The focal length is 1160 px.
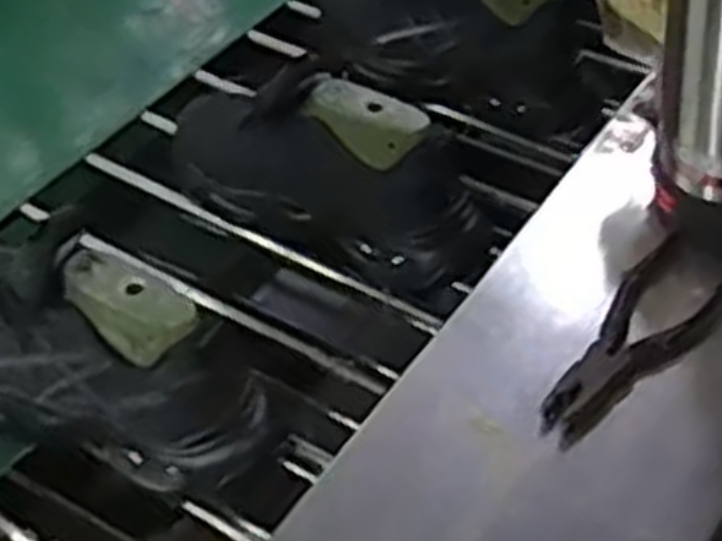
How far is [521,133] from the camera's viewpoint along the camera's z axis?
3.449 feet

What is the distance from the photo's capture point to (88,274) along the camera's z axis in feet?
2.55

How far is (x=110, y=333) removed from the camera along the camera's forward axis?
77.5 cm

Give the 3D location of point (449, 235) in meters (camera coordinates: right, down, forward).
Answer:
(0.070, -0.028, 0.900)

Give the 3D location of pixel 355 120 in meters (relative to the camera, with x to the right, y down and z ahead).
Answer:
(-0.003, -0.111, 0.860)

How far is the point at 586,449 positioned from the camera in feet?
2.48

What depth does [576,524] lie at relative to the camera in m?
0.72

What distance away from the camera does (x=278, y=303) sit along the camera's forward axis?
1.40 meters

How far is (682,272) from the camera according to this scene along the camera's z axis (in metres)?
0.87

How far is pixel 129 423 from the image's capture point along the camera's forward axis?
798 millimetres

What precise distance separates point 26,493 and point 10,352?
0.39m

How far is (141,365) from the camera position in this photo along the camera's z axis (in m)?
0.77

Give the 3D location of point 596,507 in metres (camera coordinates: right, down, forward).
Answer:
(0.150, 0.148, 0.733)
